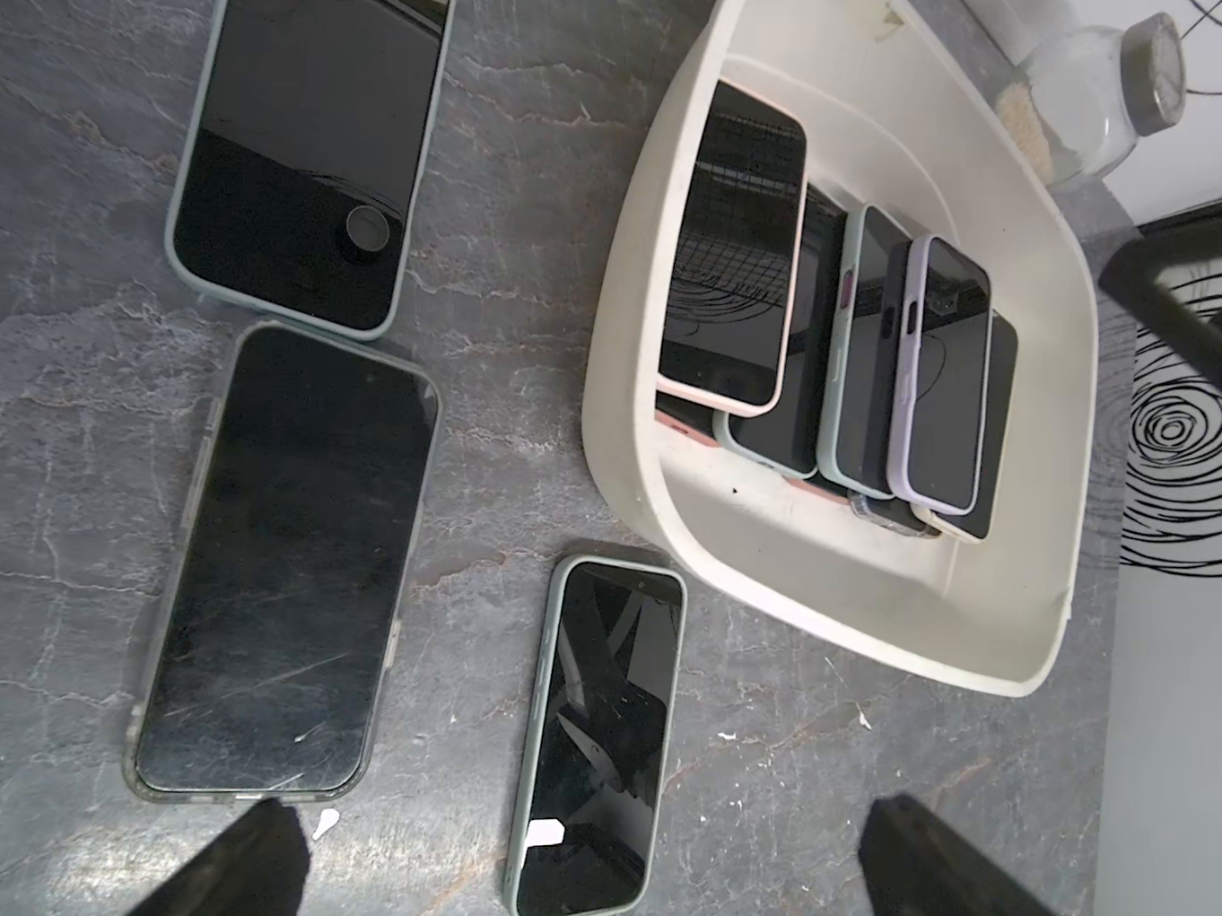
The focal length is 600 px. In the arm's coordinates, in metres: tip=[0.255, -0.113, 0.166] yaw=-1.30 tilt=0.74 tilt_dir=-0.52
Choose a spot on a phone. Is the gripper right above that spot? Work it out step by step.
Phone: pixel (583, 832)
Where the gripper would land: (359, 636)
Offset right in the image ≈ 0.099 m
Offset up in the image ≈ -0.095 m
Image right, in the arm's axes = (cos(yaw), sin(yaw)) = (cos(-1.30), sin(-1.30)) = (0.267, -0.964)
Image up, in the arm's axes = (-sin(yaw), cos(yaw)) = (0.964, 0.267)
Move = offset right · image right + offset up · image up = 0.099 · (0.267, -0.964) + (-0.095) · (0.964, 0.267) = (-0.065, -0.121) m
Goal = tip + move = (0.255, -0.113) + (-0.065, -0.121) = (0.190, -0.234) m
Length of the move = √((-0.065)² + (-0.121)²) = 0.137 m
Lined up (within 0.02 m)? 0.137 ≥ 0.02, so no
